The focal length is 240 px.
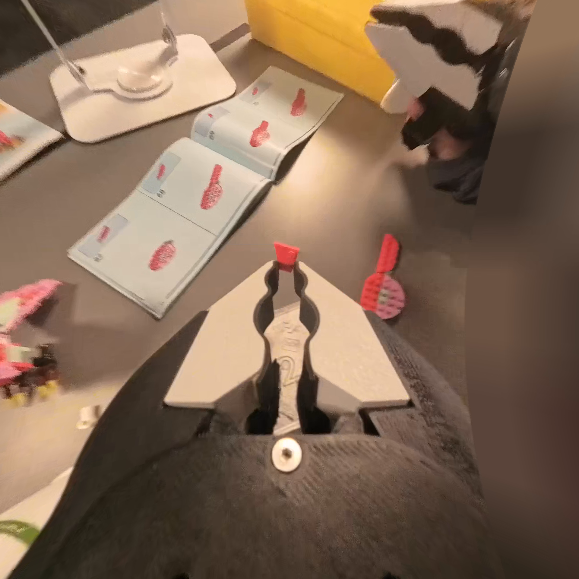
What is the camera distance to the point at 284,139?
296 mm

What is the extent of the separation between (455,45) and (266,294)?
25.1 cm

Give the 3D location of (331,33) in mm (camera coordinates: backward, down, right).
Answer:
(-308, -325, 54)

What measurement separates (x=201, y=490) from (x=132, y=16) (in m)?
0.65

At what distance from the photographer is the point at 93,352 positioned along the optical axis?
22.0 centimetres

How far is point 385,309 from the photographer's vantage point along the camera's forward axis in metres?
0.23

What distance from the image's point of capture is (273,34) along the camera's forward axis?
0.36 meters

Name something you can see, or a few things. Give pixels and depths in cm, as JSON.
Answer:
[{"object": "dark table", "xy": [329, 175], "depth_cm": 29.8}, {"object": "yellow bin", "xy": [313, 40], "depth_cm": 33.0}, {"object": "small red wedge plate", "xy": [286, 255], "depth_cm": 14.9}, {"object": "open instruction booklet", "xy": [194, 200], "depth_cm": 27.1}]

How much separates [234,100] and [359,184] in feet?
0.69

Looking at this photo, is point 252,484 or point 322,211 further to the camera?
point 322,211

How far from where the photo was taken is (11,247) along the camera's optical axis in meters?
0.25

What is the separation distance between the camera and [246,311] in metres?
0.10

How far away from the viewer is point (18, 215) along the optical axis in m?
0.27

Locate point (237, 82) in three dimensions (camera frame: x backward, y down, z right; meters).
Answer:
(-0.352, -0.300, -0.076)

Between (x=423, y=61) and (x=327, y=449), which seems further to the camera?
(x=423, y=61)

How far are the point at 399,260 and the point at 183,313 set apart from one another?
22.8cm

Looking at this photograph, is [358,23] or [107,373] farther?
[358,23]

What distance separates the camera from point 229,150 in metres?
0.29
